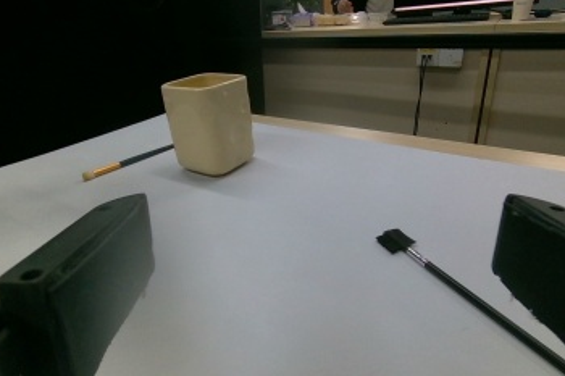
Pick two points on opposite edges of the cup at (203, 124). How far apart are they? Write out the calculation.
Actual size ≈ 9.8 cm
Edge pixels: (170, 130), (250, 118)
Size in the image = √((250 - 170)² + (130 - 118)²) = 81 px
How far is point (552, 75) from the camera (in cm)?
121.2
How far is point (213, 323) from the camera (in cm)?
23.1
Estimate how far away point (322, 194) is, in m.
0.38
